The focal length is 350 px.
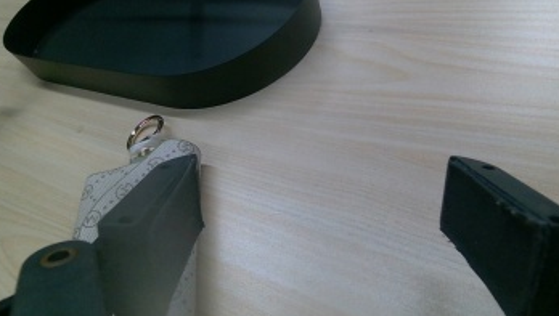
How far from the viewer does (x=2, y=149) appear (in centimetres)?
26.1

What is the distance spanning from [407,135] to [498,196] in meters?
0.101

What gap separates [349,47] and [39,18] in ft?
1.037

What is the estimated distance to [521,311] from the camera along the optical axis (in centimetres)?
6.9

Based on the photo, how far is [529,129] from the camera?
0.157 m

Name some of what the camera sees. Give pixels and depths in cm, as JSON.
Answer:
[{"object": "pouch", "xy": [111, 193], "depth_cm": 16.7}]

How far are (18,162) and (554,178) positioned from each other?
0.314 m

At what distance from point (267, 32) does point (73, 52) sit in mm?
192

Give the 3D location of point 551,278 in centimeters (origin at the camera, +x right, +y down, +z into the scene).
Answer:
(5.2, 2.3, 6.5)

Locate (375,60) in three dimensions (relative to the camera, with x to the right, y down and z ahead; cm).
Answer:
(5.8, -6.0, 20.9)

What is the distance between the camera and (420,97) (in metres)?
0.184

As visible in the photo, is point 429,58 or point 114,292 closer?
point 114,292

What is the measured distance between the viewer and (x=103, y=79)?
0.799 feet

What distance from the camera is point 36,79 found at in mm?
311

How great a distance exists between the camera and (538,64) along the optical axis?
0.175m

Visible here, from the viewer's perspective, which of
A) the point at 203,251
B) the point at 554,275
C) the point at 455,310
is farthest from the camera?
the point at 203,251

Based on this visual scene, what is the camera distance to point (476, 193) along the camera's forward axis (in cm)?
8.2

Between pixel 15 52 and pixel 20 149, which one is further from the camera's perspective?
pixel 15 52
